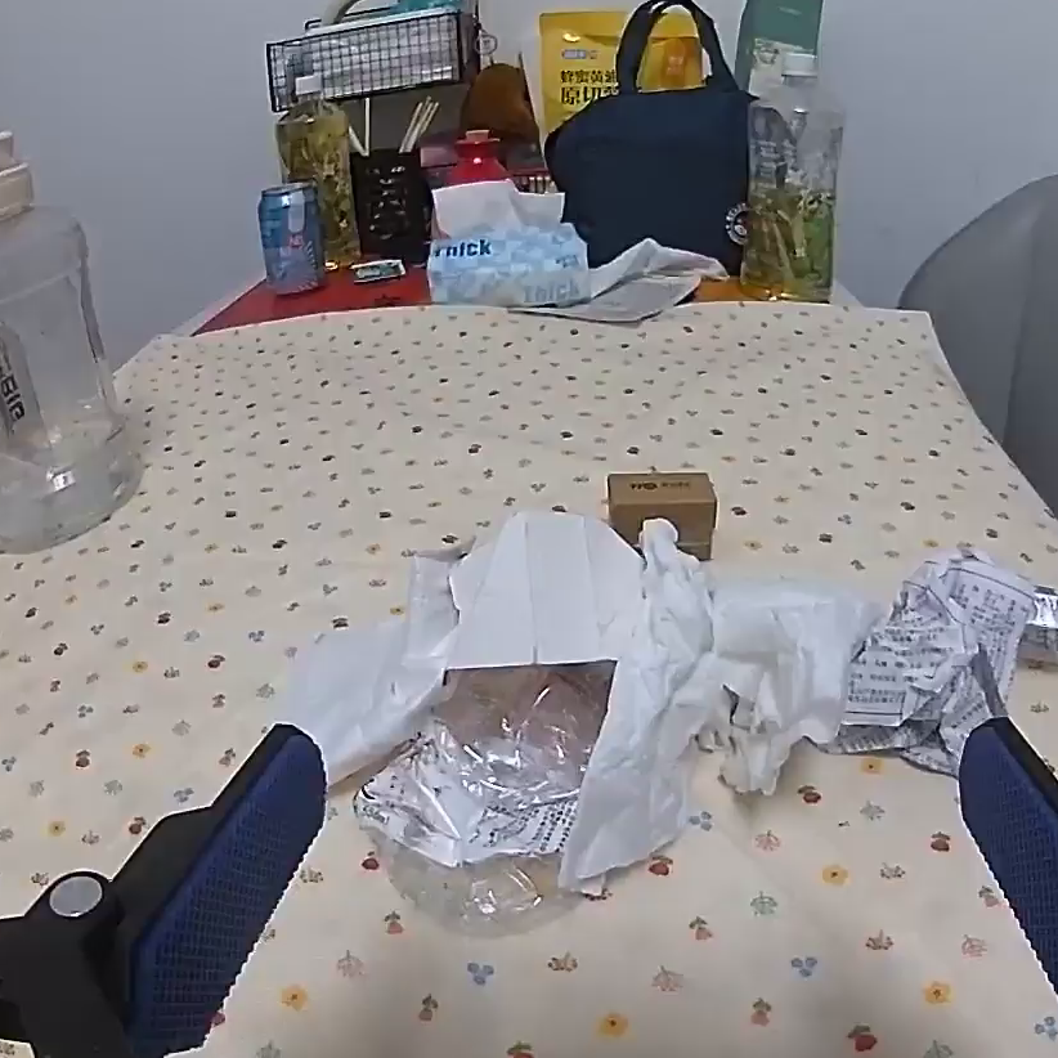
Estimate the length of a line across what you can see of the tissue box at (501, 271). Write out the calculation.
Actual size ≈ 13.5 cm
Endpoints: (427, 278), (586, 264)
Size in the image = √((586 - 427)² + (278 - 264)²) = 160 px
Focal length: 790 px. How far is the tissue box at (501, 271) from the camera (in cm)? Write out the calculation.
Distance from the camera = focal length × actual size / size in the image = 790 × 13.5 / 160 = 66.7 cm
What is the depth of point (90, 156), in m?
0.939
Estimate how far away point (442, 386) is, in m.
0.523
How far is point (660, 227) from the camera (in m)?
0.736
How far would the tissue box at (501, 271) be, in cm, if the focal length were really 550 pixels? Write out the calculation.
Distance from the camera = focal length × actual size / size in the image = 550 × 13.5 / 160 = 46.4 cm
